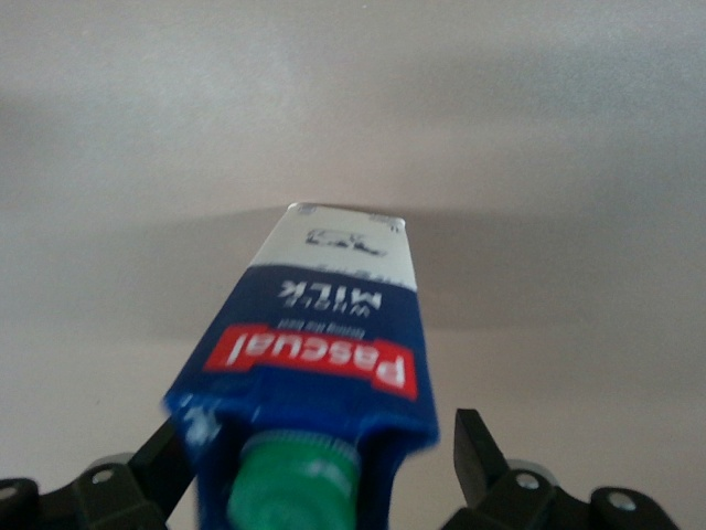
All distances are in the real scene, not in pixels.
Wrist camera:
Operator: Work out how far pixel x=568, y=31 is from pixel x=619, y=190.
Robot: approx. 97 mm
Operator: Point to the milk, then give the depth in mm.
Robot: x=330, y=330, 127 mm
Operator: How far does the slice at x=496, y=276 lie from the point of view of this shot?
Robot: no slice in this image
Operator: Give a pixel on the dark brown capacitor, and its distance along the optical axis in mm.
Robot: not in view
